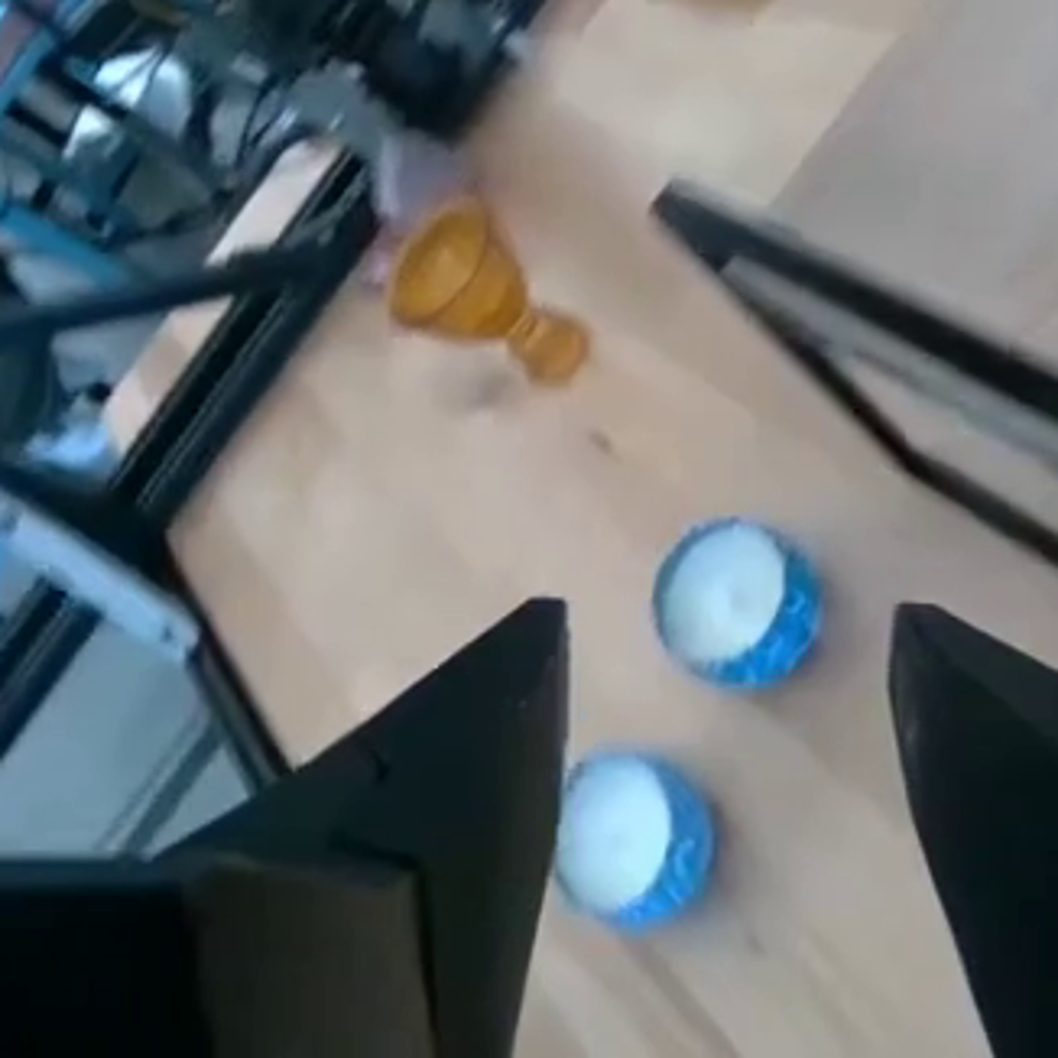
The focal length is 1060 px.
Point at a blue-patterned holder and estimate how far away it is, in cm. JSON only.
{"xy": [770, 657], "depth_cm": 38.3}
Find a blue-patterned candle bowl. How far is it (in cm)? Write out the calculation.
Pixel: (735, 585)
Edges: (678, 545), (797, 664)
Apparent span = sqrt((797 - 678)**2 + (664 - 545)**2) = 168 px
Physical span ~ 6.6 cm
Depth = focal length * physical span / apparent span = 1060 * 6.6 / 168 = 41.6 cm
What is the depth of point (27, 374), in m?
2.11
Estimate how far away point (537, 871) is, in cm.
9.0
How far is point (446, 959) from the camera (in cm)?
6.3
